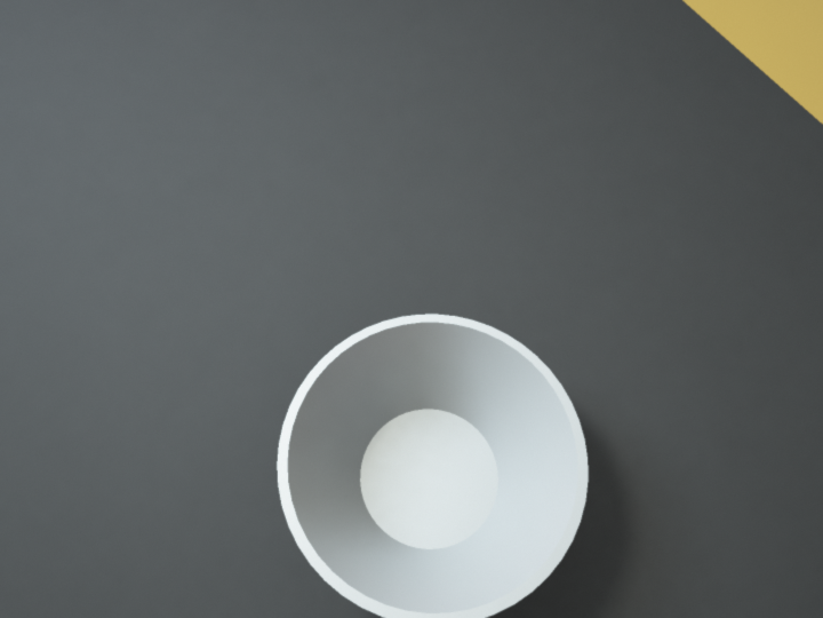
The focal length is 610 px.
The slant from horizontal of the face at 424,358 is 59°.
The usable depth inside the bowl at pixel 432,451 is 0.05 m.
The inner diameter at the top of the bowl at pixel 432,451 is 0.15 m.
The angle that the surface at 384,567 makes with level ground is 59°.
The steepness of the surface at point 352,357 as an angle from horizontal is 59°.
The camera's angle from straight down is 28°.
